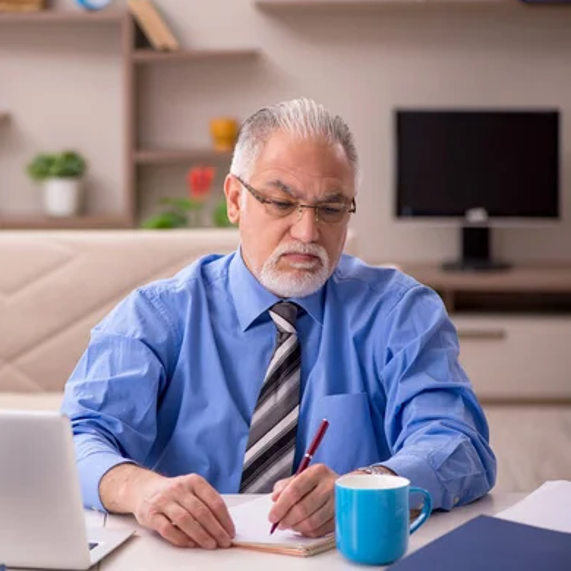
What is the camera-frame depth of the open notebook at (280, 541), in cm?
281.0
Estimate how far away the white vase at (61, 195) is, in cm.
754.3
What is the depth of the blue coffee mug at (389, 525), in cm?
271.8
